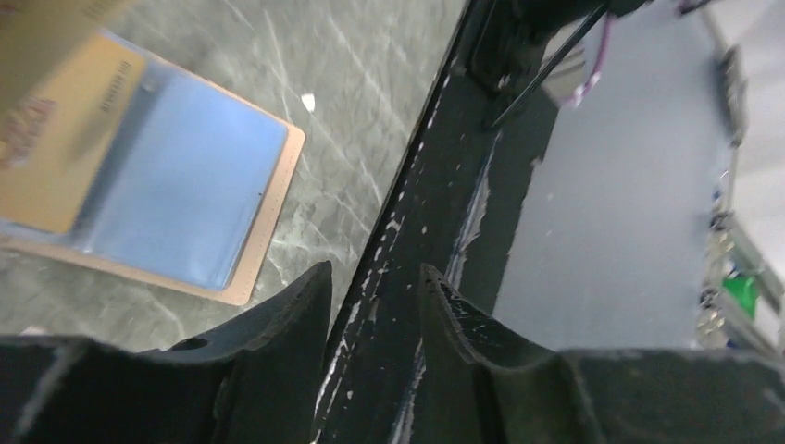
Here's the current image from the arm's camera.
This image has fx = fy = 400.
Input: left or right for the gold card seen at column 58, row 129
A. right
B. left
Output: B
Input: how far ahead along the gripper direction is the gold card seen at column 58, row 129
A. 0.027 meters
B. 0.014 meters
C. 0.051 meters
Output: C
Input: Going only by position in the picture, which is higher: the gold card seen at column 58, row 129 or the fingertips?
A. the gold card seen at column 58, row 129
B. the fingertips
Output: A
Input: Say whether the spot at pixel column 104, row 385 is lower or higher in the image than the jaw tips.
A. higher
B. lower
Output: B
